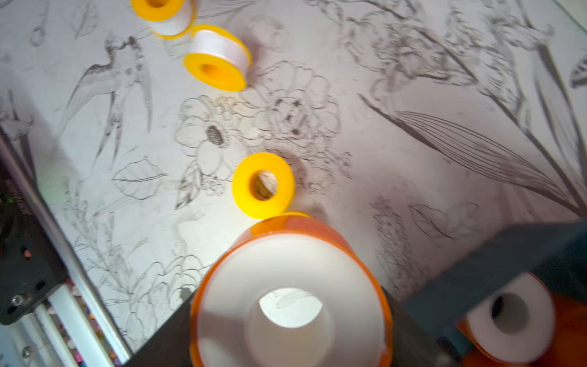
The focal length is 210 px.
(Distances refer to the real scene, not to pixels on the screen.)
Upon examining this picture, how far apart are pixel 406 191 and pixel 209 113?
221 millimetres

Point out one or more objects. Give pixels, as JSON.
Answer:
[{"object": "orange roll", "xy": [285, 265]}]

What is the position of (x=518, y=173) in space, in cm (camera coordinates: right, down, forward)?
(22.3, -0.9, 21.4)

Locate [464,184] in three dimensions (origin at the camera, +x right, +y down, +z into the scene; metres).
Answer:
(0.171, 0.001, 0.214)

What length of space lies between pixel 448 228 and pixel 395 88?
0.468ft

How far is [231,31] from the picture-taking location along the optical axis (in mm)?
235

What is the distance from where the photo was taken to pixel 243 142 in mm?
225

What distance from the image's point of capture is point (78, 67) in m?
0.236

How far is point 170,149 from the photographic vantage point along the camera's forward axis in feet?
0.740

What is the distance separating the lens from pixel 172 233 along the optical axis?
8.59 inches

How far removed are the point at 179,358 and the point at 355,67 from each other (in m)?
0.255

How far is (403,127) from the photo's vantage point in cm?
22.1

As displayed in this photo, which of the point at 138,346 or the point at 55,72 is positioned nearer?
the point at 138,346

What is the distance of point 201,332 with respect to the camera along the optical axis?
68 mm

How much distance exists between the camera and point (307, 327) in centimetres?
8.4

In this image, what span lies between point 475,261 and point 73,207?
0.401 meters
